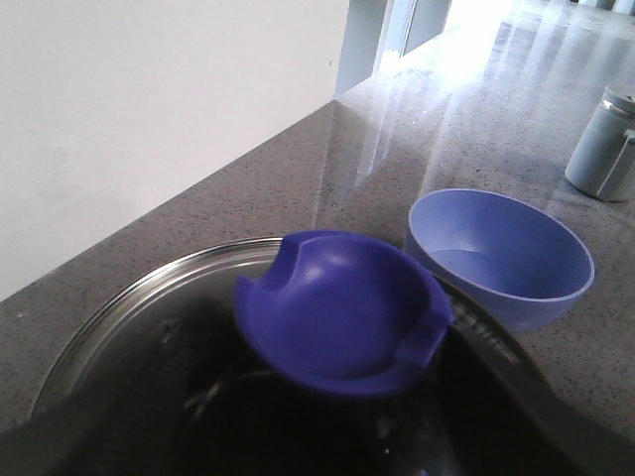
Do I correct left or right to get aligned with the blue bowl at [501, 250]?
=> right
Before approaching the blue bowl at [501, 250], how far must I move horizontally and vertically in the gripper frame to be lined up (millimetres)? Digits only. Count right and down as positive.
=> (176, 117)
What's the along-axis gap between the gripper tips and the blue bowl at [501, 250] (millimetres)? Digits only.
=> 320
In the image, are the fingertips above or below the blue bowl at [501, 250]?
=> below
